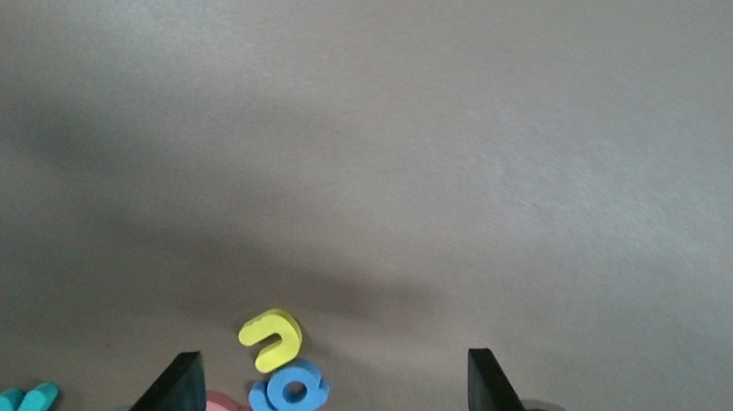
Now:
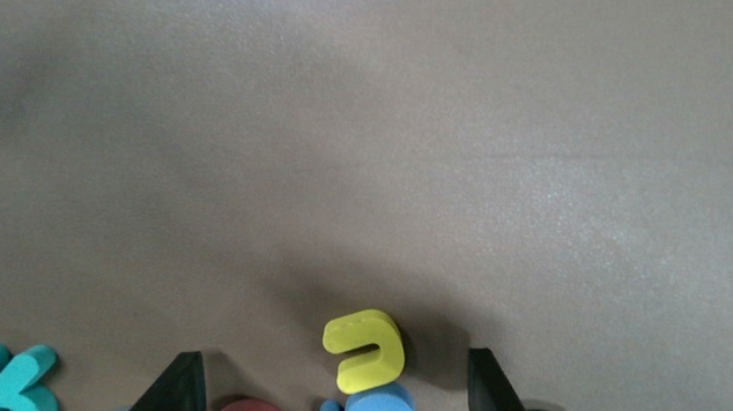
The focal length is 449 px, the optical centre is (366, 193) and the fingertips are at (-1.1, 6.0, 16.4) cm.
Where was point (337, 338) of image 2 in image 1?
[248, 334]
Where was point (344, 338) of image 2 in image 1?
[253, 333]
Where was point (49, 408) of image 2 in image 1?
out of view
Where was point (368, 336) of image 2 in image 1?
[269, 328]
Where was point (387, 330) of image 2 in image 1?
[282, 321]
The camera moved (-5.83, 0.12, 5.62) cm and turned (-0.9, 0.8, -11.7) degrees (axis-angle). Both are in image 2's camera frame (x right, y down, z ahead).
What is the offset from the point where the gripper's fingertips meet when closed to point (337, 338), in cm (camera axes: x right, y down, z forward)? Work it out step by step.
Same point in image 1: (248, 334)
Lens distortion: small
Corrected for the turn = (248, 334) rotated by (0.9, -0.8, 11.7) degrees = (216, 299)
Disparity in x = 216 - 337 = -121 px
Pixels from centre = 216 - 366 = -150 px
Depth = (focal length × move right - pixels from centre × move ahead) / disparity = (449 × (-5.83) - (-150) × 5.62) / (-121) = (-2617.67 - (-843)) / (-121) = -1774.67 / (-121) = 14.7 cm
Right of the camera = (x - centre x) × depth / focal length = (337 - 366) × 14.7 / 449 = -0.9 cm
Down from the camera = (y - centre y) × depth / focal length = (338 - 193) × 14.7 / 449 = 4.7 cm
Offset = (right, down, depth) - fingertips = (-0.9, 4.7, 14.7) - (-1.1, 6.0, 16.4) = (0.2, -1.3, -1.7) cm
Between the fingers? maybe
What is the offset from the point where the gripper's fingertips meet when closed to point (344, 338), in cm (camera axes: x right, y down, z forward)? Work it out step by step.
Same point in image 1: (253, 333)
Lens distortion: small
Corrected for the turn = (253, 333) rotated by (0.9, -0.8, 11.7) degrees = (221, 299)
Disparity in x = 221 - 344 = -123 px
Pixels from centre = 221 - 366 = -145 px
Depth = (focal length × move right - pixels from centre × move ahead) / disparity = (449 × (-5.83) - (-145) × 5.62) / (-123) = (-2617.67 - (-814.9)) / (-123) = -1802.77 / (-123) = 14.7 cm
Right of the camera = (x - centre x) × depth / focal length = (344 - 366) × 14.7 / 449 = -0.7 cm
Down from the camera = (y - centre y) × depth / focal length = (338 - 193) × 14.7 / 449 = 4.7 cm
Offset = (right, down, depth) - fingertips = (-0.7, 4.7, 14.7) - (-1.1, 6.0, 16.4) = (0.4, -1.3, -1.7) cm
Between the fingers? maybe
